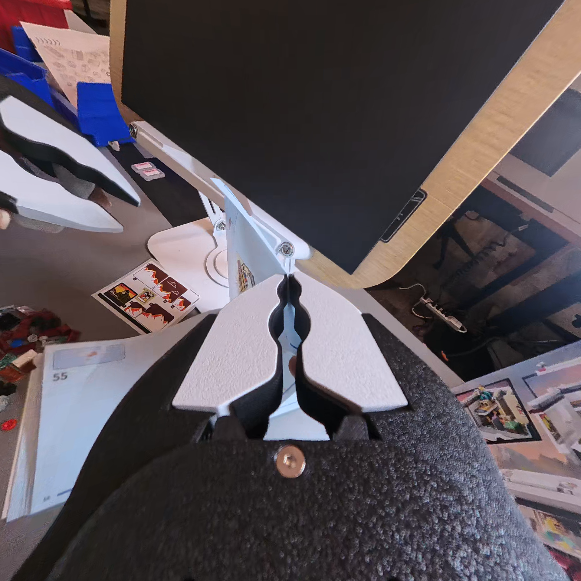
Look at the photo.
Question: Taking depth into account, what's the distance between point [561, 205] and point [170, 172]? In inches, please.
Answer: 64.2 in.

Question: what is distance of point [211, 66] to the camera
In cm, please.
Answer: 18.6 cm.

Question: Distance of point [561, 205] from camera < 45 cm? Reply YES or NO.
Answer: NO.

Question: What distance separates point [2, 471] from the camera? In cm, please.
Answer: 18.7 cm.

